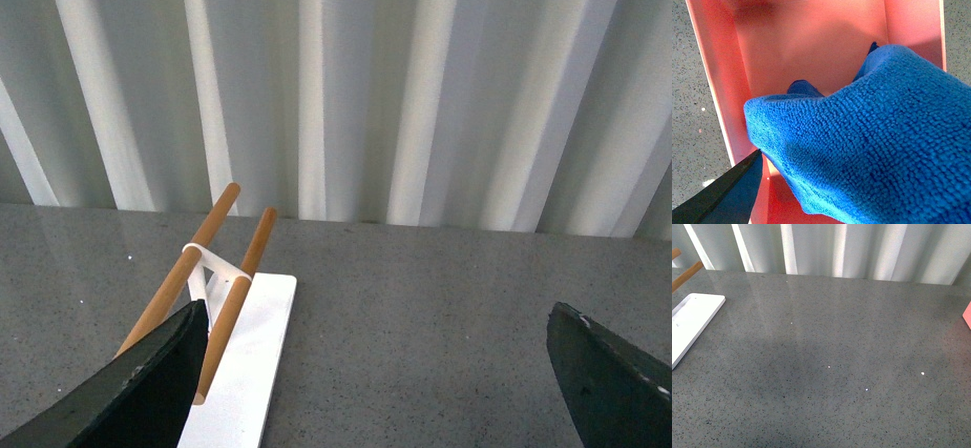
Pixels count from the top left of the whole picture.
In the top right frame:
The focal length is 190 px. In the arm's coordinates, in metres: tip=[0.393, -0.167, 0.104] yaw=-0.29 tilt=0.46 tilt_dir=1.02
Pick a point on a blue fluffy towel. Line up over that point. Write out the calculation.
Blue fluffy towel: at (878, 139)
Spot straight below the gripper: (836, 156)
Offset right in the picture ≈ 0.008 m
Offset up in the picture ≈ 0.015 m
Picture right, in the arm's axes = (cos(yaw), sin(yaw)) = (cos(-0.29), sin(-0.29)) = (0.958, -0.286)
Picture up, in the arm's axes = (-sin(yaw), cos(yaw)) = (0.286, 0.958)
Move = offset right × picture right + offset up × picture up = 0.008 × (0.958, -0.286) + 0.015 × (0.286, 0.958) = (0.012, 0.012) m
New position = tip + move = (0.393, -0.167) + (0.012, 0.012) = (0.405, -0.155) m
Distance to move = √(0.012² + 0.012²) = 0.017 m
Lined up before moving (within 0.02 m)? 0.017 < 0.02, so yes
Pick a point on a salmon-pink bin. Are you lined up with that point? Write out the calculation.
Salmon-pink bin: at (811, 46)
Spot straight below the gripper: (836, 156)
Offset right in the picture ≈ -0.001 m
Offset up in the picture ≈ 0.103 m
Picture right, in the arm's axes = (cos(yaw), sin(yaw)) = (cos(-0.29), sin(-0.29)) = (0.958, -0.286)
Picture up, in the arm's axes = (-sin(yaw), cos(yaw)) = (0.286, 0.958)
Move = offset right × picture right + offset up × picture up = -0.001 × (0.958, -0.286) + 0.103 × (0.286, 0.958) = (0.028, 0.099) m
New position = tip + move = (0.393, -0.167) + (0.028, 0.099) = (0.421, -0.068) m
Distance to move = √(0.028² + 0.099²) = 0.103 m
Lined up (within 0.02 m)? 0.103 ≥ 0.02, so no
